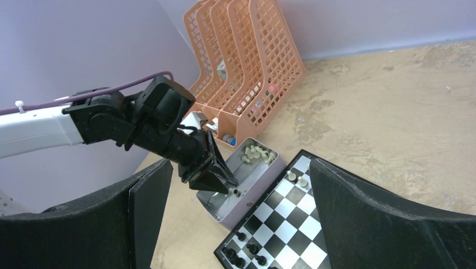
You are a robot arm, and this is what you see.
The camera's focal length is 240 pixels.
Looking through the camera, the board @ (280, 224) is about 0.449 m away.
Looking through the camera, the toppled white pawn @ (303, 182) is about 0.475 m away.
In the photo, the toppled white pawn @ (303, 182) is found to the right of the gripper.
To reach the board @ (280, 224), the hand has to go right.
